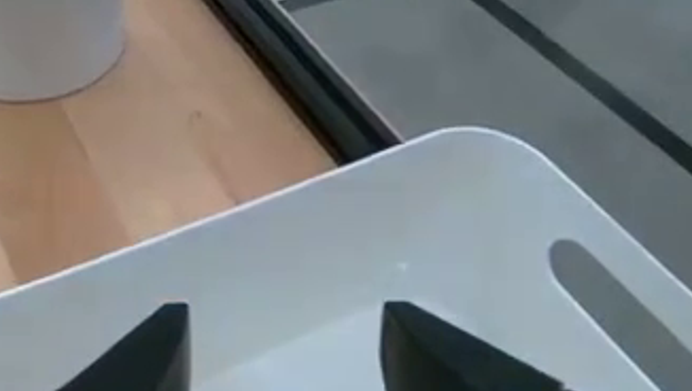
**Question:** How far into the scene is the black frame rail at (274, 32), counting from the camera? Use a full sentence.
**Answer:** The black frame rail at (274, 32) lies at roughly 344 millimetres from the camera.

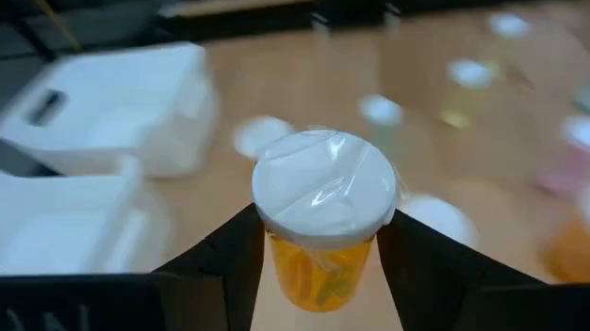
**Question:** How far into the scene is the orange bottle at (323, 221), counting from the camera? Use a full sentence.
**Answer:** The orange bottle at (323, 221) lies at roughly 84 millimetres from the camera.

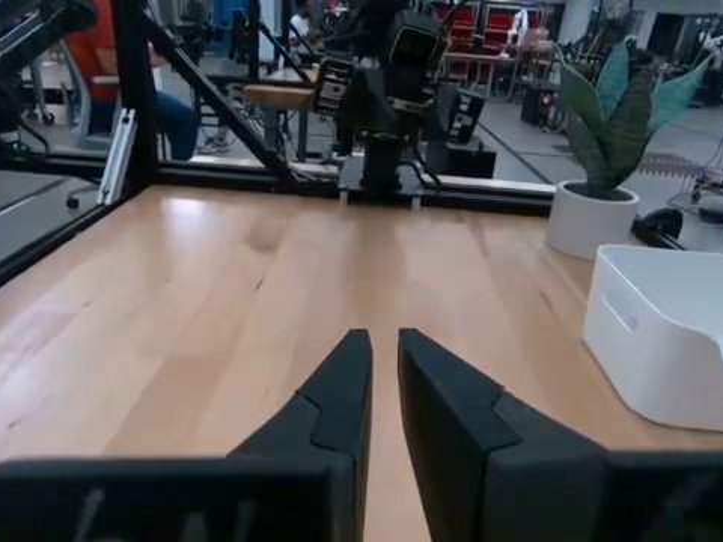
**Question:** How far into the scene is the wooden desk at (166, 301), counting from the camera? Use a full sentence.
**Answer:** The wooden desk at (166, 301) lies at roughly 426 millimetres from the camera.

